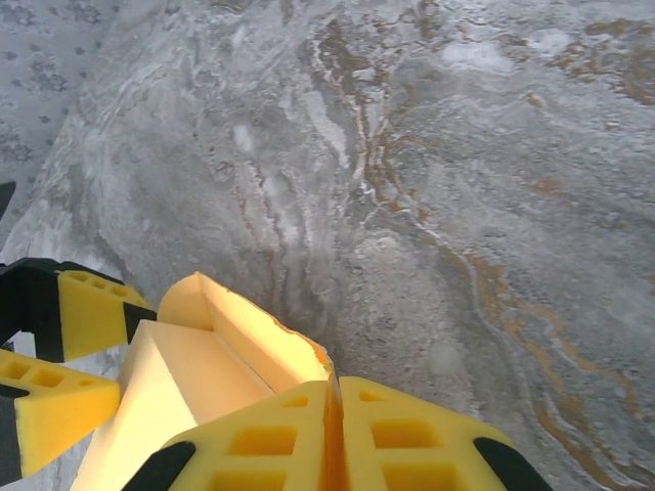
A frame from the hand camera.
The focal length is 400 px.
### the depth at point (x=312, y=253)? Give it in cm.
It's about 20.5 cm away.

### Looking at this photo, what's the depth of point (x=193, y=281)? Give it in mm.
Somewhere near 209 mm.

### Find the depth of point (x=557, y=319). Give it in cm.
13.2 cm, roughly.

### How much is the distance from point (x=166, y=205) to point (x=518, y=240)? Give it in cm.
Somewhere around 25.9 cm.

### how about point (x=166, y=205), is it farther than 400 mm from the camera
no

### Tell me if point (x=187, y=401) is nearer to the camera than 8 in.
yes

